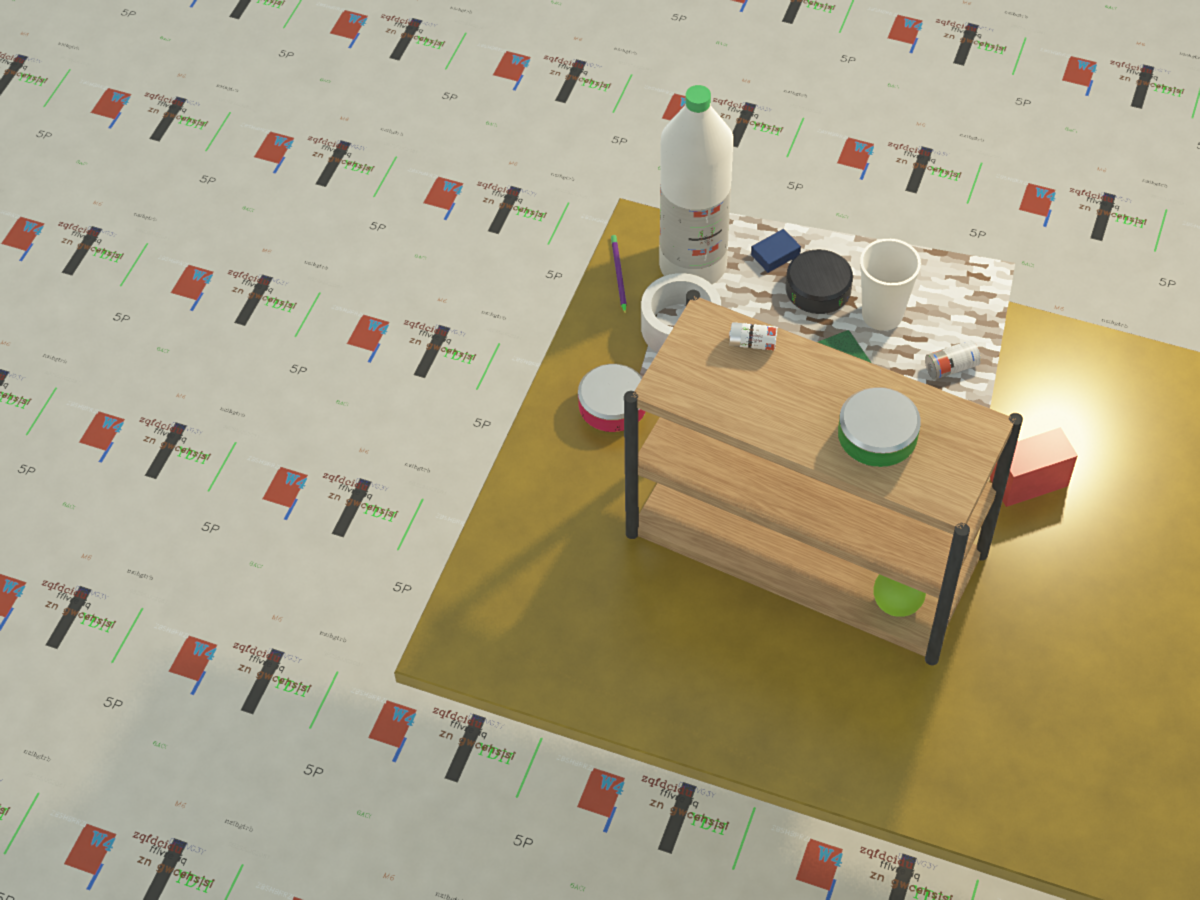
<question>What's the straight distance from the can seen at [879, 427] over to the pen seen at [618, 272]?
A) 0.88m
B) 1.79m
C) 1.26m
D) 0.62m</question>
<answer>D</answer>
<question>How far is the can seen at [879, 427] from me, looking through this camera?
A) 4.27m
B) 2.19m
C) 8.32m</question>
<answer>B</answer>
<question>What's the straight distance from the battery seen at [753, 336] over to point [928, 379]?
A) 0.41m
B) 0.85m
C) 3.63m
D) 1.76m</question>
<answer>A</answer>
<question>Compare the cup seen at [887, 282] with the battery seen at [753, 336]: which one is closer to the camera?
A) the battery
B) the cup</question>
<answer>A</answer>
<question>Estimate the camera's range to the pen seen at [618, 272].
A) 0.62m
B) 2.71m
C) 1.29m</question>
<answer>B</answer>
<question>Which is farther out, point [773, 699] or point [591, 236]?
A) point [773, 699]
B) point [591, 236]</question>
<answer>B</answer>
